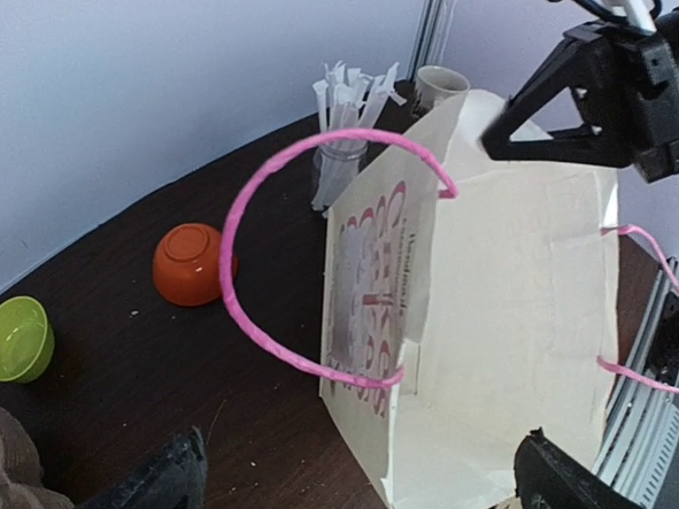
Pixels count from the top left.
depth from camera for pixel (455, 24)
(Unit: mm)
About 736 millimetres.

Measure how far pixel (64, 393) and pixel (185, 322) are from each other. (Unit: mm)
About 183 millimetres.

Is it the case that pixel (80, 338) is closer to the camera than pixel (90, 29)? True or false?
False.

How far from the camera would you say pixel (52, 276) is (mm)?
About 455 millimetres.

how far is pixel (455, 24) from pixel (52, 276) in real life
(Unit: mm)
About 910 millimetres.

